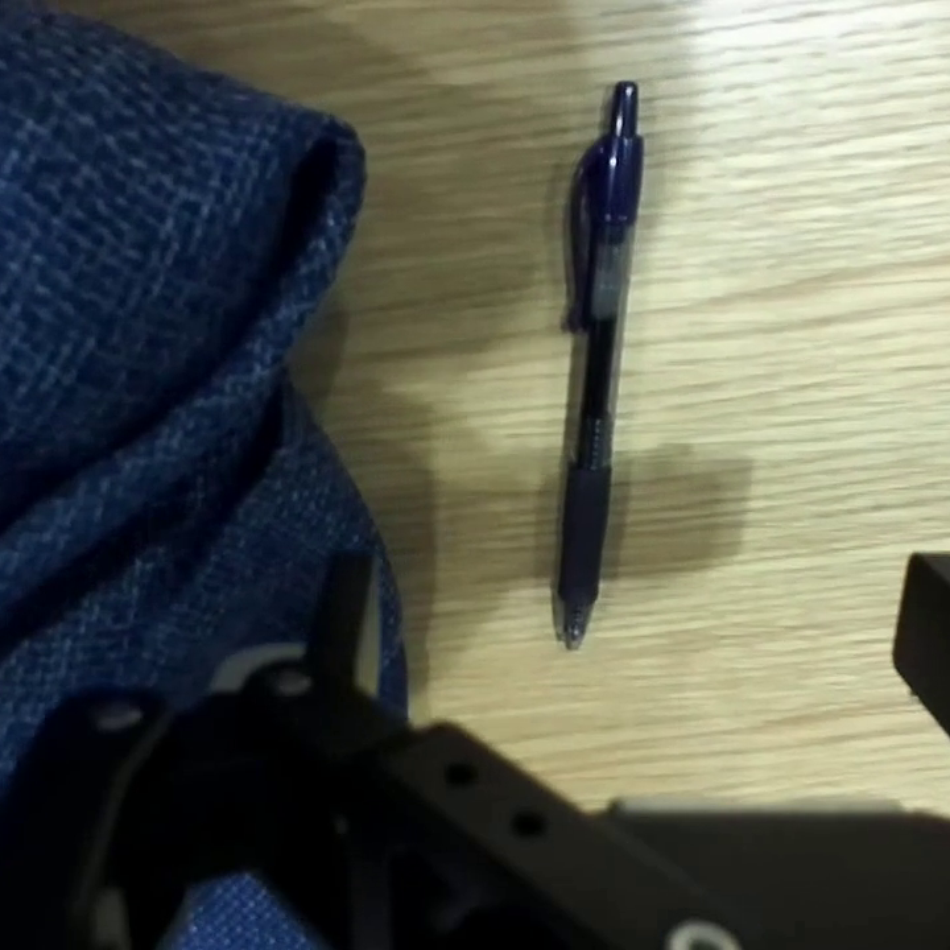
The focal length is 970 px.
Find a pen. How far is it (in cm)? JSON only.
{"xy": [612, 162], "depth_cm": 20.9}
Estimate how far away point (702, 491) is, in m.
0.250
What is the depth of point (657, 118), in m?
0.212
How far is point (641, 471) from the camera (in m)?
0.247
